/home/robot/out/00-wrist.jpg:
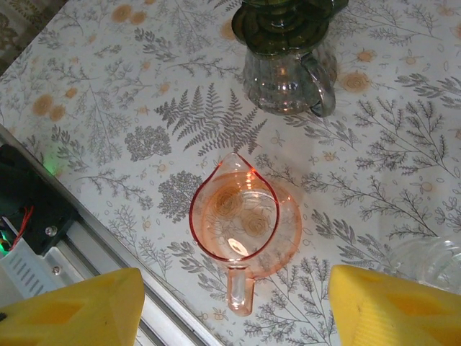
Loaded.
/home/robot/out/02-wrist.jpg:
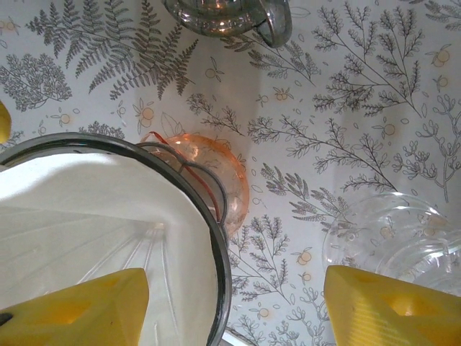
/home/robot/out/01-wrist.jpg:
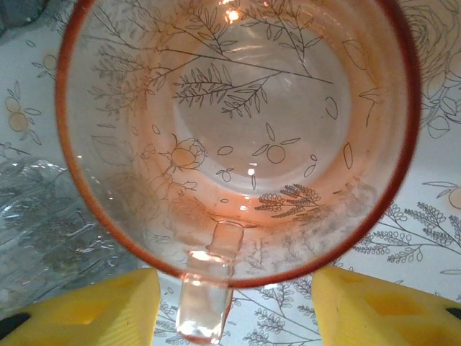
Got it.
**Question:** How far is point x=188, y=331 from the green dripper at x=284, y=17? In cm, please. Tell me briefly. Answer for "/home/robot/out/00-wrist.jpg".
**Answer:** Approximately 31.2 cm.

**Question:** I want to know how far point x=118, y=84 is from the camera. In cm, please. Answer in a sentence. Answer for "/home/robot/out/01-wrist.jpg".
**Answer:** It's 14.8 cm away.

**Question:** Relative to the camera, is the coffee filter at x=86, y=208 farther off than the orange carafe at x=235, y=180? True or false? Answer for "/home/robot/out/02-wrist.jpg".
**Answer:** false

